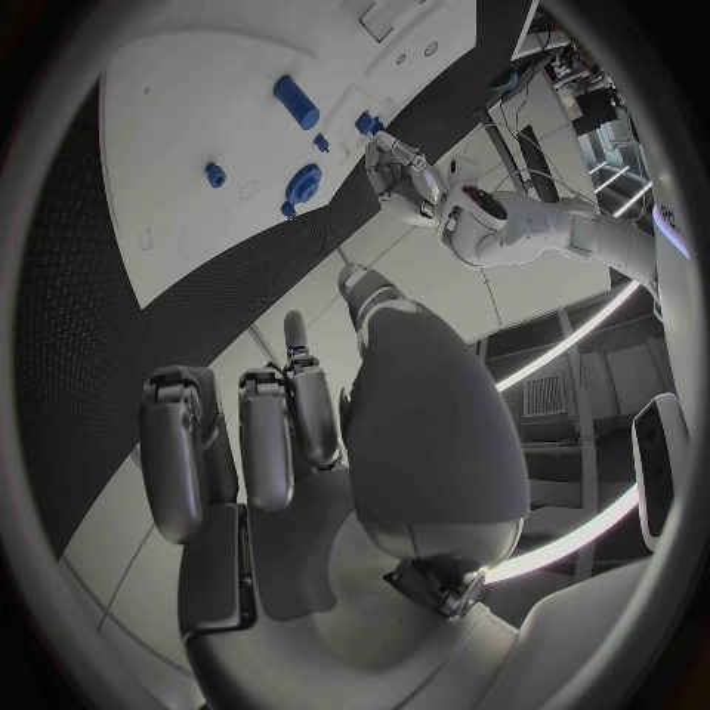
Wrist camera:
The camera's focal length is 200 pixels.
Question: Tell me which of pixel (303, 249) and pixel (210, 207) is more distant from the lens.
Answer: Pixel (303, 249)

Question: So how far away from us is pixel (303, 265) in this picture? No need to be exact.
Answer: 0.78 m

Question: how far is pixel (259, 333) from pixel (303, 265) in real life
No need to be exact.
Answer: 0.59 m

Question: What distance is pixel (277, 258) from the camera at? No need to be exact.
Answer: 0.47 m

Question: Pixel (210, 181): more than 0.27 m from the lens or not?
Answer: No

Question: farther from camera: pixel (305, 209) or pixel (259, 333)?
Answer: Pixel (259, 333)

